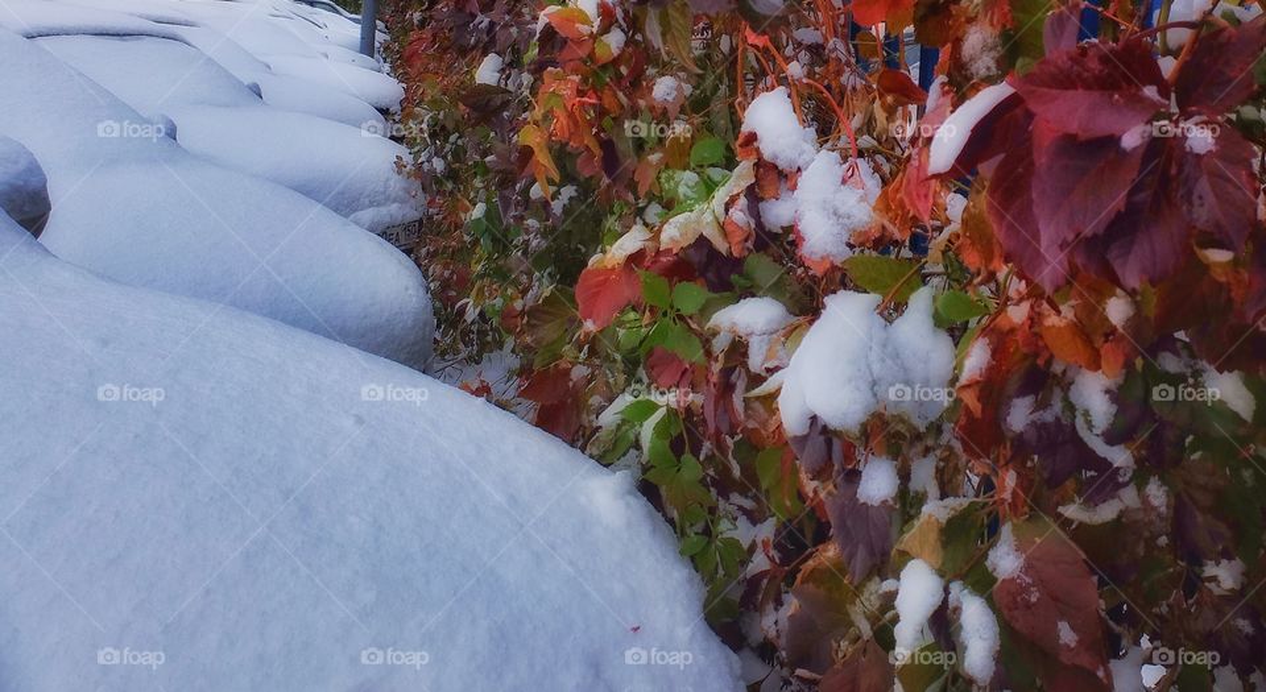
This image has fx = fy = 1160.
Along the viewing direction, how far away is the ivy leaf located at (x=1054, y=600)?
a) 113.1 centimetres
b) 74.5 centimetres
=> b
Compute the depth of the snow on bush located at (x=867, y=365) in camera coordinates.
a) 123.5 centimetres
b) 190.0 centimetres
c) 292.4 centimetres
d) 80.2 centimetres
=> d
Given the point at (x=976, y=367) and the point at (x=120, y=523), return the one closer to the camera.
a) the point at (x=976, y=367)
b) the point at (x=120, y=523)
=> a
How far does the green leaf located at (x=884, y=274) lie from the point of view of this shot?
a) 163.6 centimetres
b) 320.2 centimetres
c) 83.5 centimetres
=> c
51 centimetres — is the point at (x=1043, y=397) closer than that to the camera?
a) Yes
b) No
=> b
